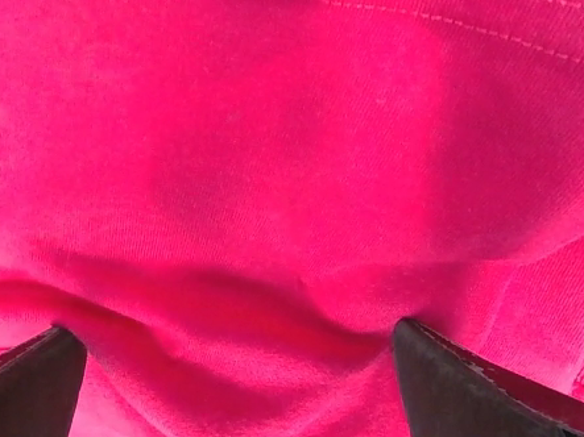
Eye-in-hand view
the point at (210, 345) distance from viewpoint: 6.0 inches.
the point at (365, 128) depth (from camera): 5.5 inches.
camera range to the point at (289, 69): 5.4 inches.
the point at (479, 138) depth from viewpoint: 5.4 inches.
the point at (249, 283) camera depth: 6.0 inches.
